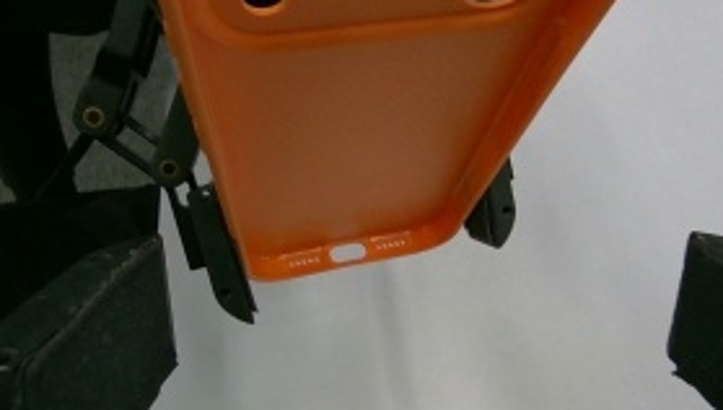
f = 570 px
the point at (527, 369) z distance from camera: 10.0 inches.
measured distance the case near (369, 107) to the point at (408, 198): 1.9 inches.
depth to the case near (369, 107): 4.8 inches.
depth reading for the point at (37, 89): 17.6 inches.
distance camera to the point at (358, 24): 4.0 inches.
